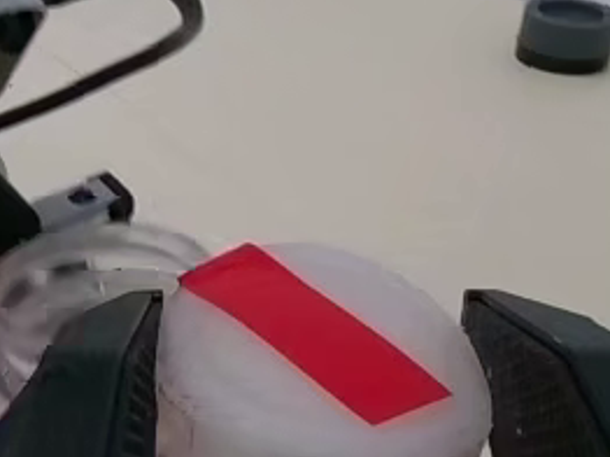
The vector from the red strip @ [320, 334] to the spot at [145, 350] has a length of 0.8 inches.
The spot at [532, 10] sits 24.1 inches from the camera.
The spot at [532, 10] lies at a distance from the spot at [247, 271] of about 21.7 inches.
In the depth comparison of the spot at [50, 297] and the spot at [145, 350], the closer one is the spot at [145, 350].
